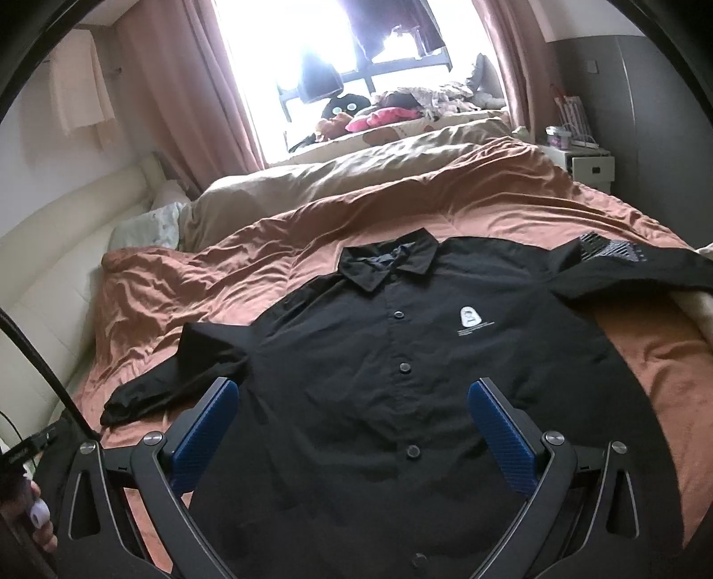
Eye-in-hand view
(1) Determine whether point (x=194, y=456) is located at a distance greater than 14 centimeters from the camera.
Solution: No
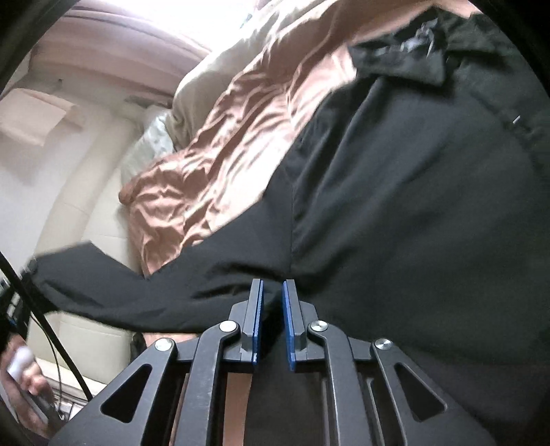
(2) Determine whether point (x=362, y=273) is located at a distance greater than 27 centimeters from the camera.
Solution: No
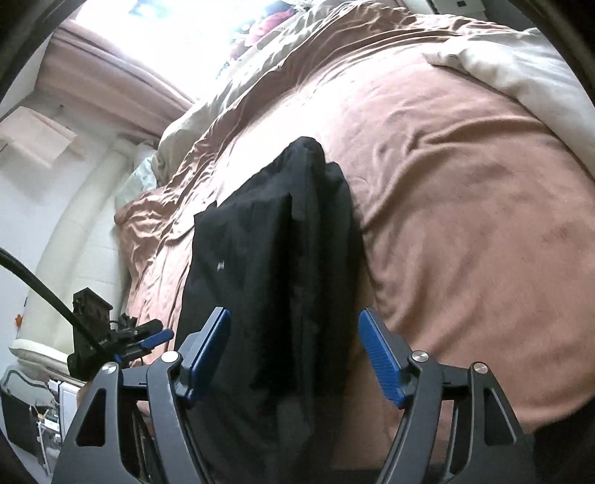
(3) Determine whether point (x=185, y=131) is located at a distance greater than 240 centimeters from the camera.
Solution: No
